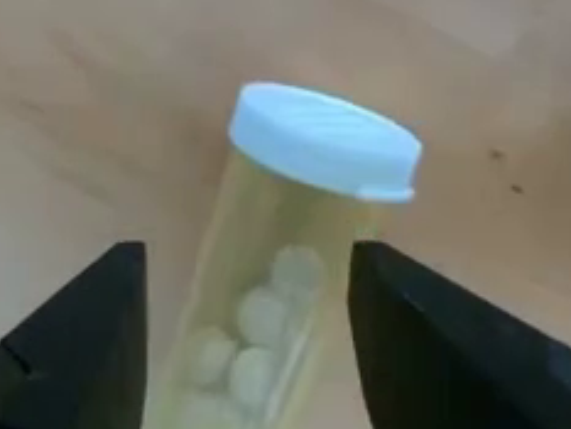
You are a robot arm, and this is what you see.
1. What's the range from the camera to the point at (545,359)? No need to be exact. Answer in a sentence.
The point at (545,359) has a depth from the camera of 8 centimeters.
2. From this vantage point, how far off is the point at (486,212)? No need to be exact. Answer in a sentence.
Seen from the camera, the point at (486,212) lies at a depth of 13 centimeters.
3. Checking: how far is the point at (13,297) from my camera right now? No need to be exact. Answer in a sentence.
In camera coordinates, the point at (13,297) has a depth of 14 centimeters.
4. Checking: how far is the point at (251,180) from my camera right now? No need to be exact. Answer in a sentence.
Looking through the camera, the point at (251,180) is about 12 centimeters away.
5. Find the distance between the point at (305,116) and the camera. No need to be exact. Answer in a sentence.
The camera is separated from the point at (305,116) by 12 centimeters.
6. Depth reading at the point at (339,199)? No need to be exact. Answer in a sentence.
The estimated depth of the point at (339,199) from the camera is 12 centimeters.
7. Looking at this photo, what's the depth of the point at (552,47)? No need to be exact. Answer in a sentence.
The image puts the point at (552,47) at a depth of 12 centimeters.
